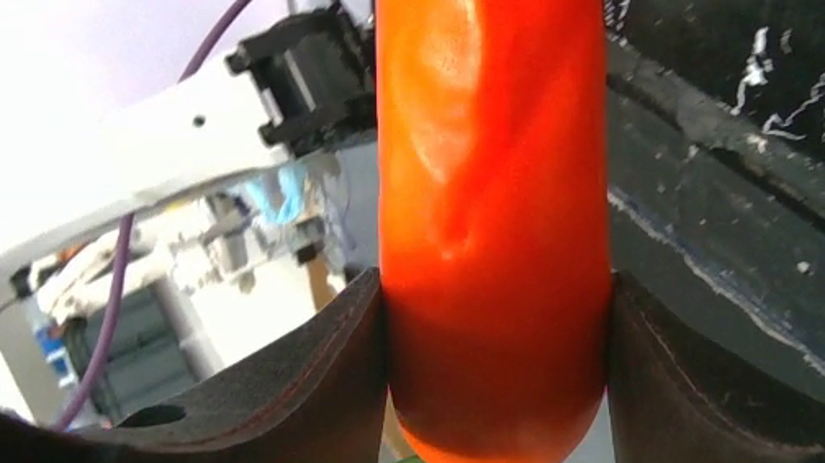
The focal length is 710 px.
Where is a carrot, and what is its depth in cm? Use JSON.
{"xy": [490, 10], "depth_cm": 10.4}
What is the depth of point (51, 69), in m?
0.653
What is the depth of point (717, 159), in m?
0.350
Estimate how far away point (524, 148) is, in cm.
11.0
